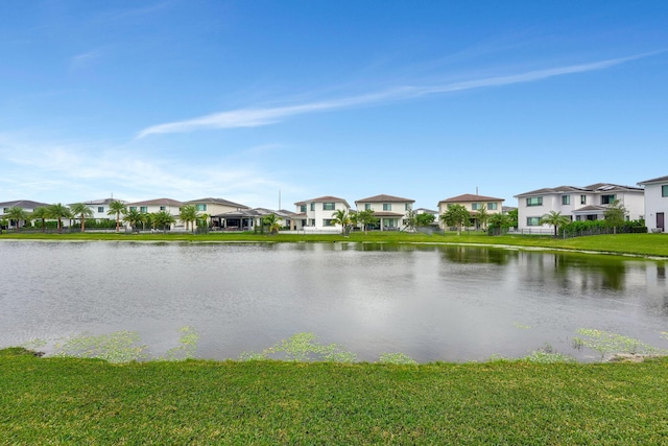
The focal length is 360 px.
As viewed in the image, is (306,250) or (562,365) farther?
(306,250)

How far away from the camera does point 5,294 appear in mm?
15844

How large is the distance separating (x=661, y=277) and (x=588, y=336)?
1411cm

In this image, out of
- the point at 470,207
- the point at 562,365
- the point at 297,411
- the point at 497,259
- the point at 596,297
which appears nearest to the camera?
the point at 297,411

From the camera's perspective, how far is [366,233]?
212ft

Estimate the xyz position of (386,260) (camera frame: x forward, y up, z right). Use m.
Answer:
(29.14, -3.08, 4.32)

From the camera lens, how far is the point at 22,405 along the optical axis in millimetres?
5309

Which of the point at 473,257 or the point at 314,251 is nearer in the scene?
the point at 473,257

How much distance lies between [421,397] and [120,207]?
288ft

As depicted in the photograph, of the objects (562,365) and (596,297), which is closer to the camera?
(562,365)

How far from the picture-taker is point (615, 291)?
51.2 ft

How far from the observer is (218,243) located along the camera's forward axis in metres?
49.9

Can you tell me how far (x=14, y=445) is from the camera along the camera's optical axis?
14.5 ft

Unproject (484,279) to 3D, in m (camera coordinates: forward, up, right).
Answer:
(19.42, -3.08, 8.23)

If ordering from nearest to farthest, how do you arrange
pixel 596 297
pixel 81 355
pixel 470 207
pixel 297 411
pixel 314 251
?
pixel 297 411 → pixel 81 355 → pixel 596 297 → pixel 314 251 → pixel 470 207

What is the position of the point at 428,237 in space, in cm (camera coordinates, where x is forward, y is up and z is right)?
(5600, -230, 1486)

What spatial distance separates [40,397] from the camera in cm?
555

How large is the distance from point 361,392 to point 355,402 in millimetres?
376

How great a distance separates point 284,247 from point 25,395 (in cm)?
3889

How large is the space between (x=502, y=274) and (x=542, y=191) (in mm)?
43388

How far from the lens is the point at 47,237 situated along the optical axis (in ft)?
207

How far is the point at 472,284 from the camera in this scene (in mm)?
17875

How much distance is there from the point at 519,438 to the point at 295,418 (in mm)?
2930
